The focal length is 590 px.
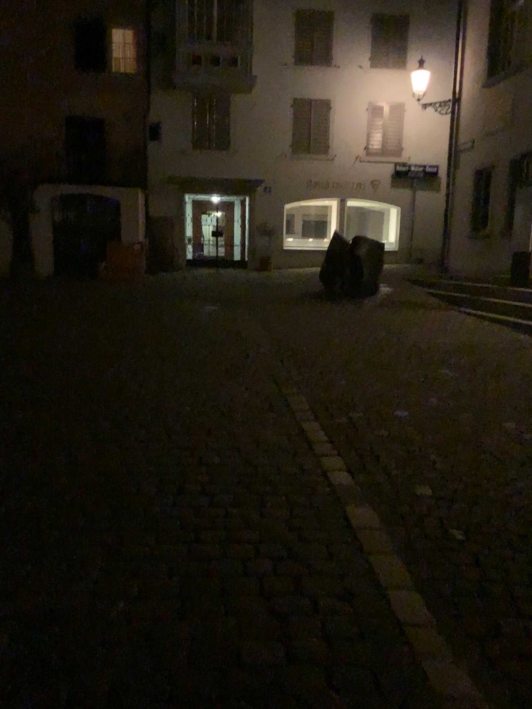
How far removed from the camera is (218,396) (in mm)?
4578

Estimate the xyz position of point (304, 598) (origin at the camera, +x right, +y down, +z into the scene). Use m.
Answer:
(0.15, 0.93, 2.18)

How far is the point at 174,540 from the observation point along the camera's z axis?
2508mm

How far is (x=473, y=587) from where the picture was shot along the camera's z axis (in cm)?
228

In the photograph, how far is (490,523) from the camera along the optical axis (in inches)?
108

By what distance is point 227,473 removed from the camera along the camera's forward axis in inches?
126

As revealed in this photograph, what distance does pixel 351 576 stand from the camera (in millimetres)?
2328

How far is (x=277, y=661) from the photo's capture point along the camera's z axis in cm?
185

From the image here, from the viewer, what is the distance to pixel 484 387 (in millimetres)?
4773

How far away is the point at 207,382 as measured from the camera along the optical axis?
4938 mm

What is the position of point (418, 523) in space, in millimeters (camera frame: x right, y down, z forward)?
(723, 833, 2762)

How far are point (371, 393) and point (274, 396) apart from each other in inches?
30.3

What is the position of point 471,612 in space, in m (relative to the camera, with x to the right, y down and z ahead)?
(0.75, 0.96, 2.13)

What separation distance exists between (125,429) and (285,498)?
133cm
